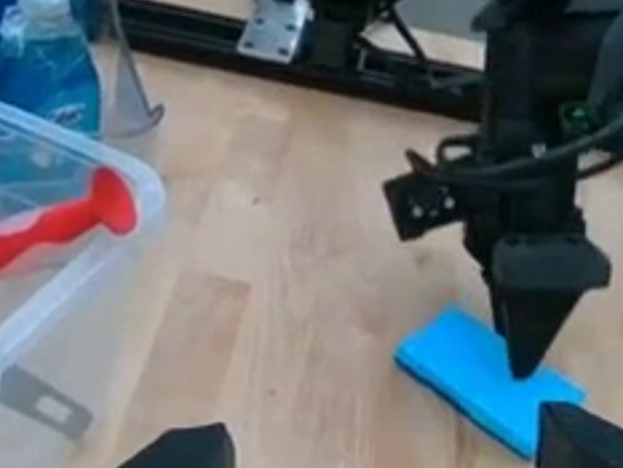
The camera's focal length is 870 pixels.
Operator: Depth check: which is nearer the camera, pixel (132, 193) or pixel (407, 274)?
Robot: Pixel (132, 193)
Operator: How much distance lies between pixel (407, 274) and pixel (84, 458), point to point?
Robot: ~27.0 cm
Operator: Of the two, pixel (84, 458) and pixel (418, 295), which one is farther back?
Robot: Pixel (418, 295)
